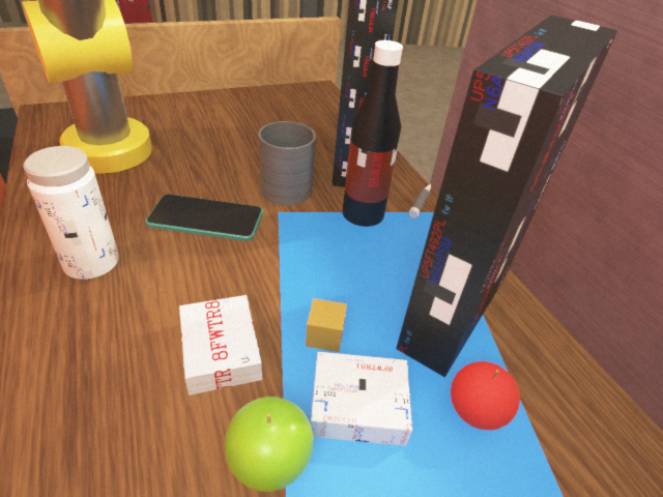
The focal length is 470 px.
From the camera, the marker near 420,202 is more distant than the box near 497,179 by 34.5 centimetres.
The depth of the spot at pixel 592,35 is 37.6 centimetres.
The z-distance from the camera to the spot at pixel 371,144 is 56.2 centimetres.
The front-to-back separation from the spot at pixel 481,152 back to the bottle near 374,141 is 23.4 centimetres.
